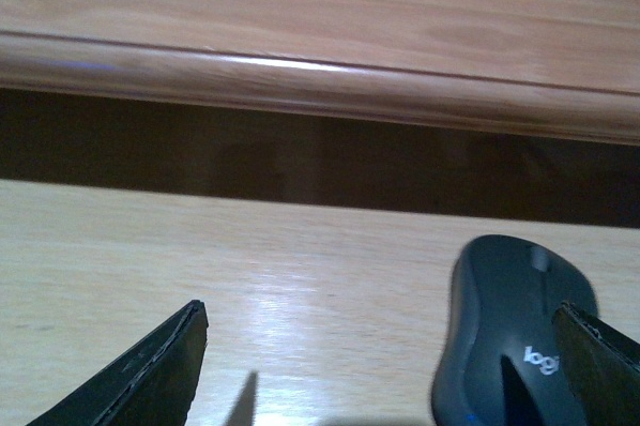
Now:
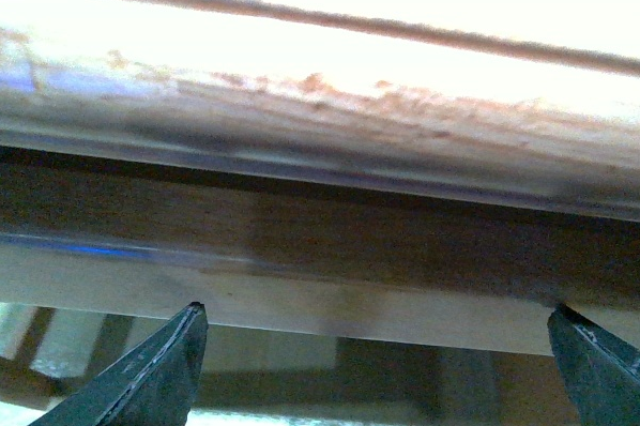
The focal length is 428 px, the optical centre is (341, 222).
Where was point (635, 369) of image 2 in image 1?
on the gripper
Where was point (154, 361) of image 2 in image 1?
on the gripper
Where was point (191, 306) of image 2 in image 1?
on the gripper
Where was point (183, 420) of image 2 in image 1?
on the gripper
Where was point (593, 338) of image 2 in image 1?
on the gripper
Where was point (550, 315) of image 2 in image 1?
on the gripper
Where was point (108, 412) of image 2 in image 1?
on the gripper
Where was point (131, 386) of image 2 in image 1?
on the gripper
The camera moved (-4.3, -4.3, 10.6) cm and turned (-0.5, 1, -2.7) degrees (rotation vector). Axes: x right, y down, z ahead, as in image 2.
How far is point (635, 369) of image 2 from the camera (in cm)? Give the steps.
Same point in image 1: it moves with the camera, so can't triangulate
Depth by eye ≈ 7.6 cm
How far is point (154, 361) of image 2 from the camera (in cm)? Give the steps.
Same point in image 1: it moves with the camera, so can't triangulate
Depth by eye ≈ 7.8 cm
